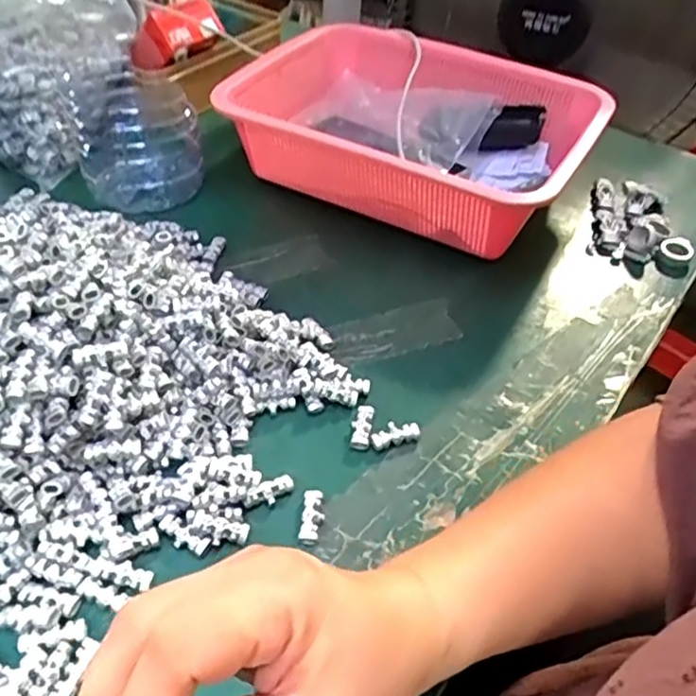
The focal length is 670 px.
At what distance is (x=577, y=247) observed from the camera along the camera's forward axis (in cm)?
56.2

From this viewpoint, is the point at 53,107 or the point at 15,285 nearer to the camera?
the point at 15,285

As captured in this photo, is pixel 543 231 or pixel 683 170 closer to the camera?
pixel 543 231

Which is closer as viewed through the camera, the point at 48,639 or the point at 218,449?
the point at 48,639

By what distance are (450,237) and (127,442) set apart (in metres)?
0.292

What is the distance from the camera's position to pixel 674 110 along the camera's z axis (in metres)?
1.768

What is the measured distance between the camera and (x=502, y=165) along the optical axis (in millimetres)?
585

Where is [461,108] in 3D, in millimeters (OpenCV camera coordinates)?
(98, -206, 575)

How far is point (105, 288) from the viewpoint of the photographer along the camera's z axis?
410 mm

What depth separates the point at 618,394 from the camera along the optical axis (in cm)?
45.0

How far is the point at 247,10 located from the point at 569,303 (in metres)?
0.502

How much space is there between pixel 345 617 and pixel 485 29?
30.17 inches

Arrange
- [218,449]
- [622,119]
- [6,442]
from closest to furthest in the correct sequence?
[6,442] → [218,449] → [622,119]

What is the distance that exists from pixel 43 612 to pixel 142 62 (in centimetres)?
51.9

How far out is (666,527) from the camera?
290 mm

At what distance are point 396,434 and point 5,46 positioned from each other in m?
0.490

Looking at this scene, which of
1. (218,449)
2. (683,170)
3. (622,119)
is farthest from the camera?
(622,119)

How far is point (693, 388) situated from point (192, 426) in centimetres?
26.6

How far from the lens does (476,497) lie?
1.279 ft

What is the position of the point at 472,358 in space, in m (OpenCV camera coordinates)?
(0.088, 0.008, 0.474)

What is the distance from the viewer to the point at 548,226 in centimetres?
56.9

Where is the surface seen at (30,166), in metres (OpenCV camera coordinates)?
(-0.283, -0.161, 0.596)

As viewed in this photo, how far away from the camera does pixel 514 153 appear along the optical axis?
58.8cm
